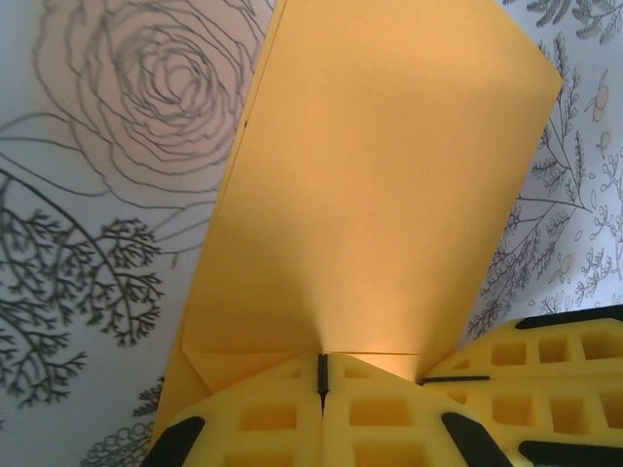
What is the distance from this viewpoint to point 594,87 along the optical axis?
0.466 feet

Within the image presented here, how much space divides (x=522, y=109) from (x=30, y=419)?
5.63 inches

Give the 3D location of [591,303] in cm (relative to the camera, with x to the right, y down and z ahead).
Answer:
(14.5, 3.6, 19.6)

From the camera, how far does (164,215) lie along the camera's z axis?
0.216 ft

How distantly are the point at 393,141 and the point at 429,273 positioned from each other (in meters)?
0.04

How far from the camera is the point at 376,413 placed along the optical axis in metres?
0.07

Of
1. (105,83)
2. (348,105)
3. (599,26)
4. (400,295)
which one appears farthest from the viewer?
(599,26)

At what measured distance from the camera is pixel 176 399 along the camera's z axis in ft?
0.25

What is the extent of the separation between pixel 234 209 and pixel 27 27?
0.04 m

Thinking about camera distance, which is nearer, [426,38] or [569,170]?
[426,38]

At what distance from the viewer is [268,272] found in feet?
0.26

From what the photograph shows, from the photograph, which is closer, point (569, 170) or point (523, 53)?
point (523, 53)

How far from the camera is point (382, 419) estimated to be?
0.240ft

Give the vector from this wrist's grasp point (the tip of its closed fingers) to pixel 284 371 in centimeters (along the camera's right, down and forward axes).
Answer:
(-0.8, -0.5, -1.3)

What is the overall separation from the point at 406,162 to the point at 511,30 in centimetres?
5.2

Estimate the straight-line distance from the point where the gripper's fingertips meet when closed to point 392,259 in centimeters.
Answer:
3.4

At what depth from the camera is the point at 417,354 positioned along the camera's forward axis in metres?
0.12

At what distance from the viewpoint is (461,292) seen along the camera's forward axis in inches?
4.87

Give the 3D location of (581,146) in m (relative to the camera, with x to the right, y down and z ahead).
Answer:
(0.105, -0.035, 0.148)

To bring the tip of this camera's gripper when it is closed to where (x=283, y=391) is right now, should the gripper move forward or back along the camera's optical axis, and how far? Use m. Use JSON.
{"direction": "back", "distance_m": 0.022}

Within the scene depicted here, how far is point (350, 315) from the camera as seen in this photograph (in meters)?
0.10

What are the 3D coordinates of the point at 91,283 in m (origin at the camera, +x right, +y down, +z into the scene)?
(-0.037, 0.008, 0.062)

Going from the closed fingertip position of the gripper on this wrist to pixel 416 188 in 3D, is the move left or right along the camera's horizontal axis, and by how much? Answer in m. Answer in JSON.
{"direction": "right", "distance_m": 0.025}

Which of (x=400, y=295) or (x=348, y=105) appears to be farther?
(x=400, y=295)

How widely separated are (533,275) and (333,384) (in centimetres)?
11.5

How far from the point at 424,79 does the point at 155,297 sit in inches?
3.06

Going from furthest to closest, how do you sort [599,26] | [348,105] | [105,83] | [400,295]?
[599,26], [400,295], [348,105], [105,83]
